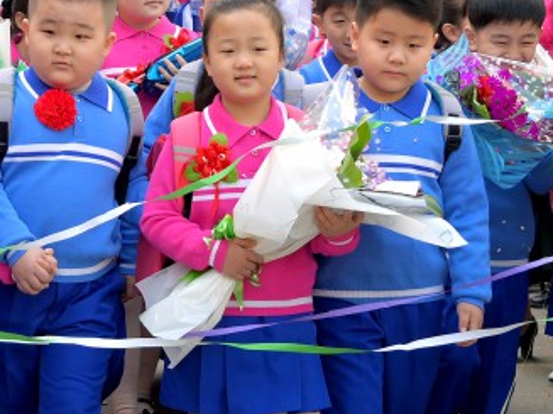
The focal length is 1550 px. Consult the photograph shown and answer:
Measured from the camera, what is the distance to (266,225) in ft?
11.7

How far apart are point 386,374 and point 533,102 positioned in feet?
2.90

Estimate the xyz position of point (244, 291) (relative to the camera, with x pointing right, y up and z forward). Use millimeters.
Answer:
(-80, -209, 3828)

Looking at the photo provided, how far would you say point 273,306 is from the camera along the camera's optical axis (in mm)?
3858

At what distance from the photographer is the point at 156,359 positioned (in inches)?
210

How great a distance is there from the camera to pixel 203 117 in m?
3.92

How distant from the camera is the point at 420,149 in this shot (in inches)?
160

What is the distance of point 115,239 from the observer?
3.98 meters

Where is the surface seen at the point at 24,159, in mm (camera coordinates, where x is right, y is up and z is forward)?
(-642, 121, 3909)

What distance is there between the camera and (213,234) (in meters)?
3.68

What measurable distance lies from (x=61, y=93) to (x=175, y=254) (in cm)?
52

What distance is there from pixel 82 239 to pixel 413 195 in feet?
2.77

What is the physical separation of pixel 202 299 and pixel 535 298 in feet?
12.9

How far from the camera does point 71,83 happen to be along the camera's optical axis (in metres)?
3.96

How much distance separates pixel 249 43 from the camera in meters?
3.85

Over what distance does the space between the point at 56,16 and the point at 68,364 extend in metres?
0.88

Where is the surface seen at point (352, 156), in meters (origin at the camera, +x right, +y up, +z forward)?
(0.17, 0.12, 3.56)

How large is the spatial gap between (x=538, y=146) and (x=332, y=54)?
79 cm
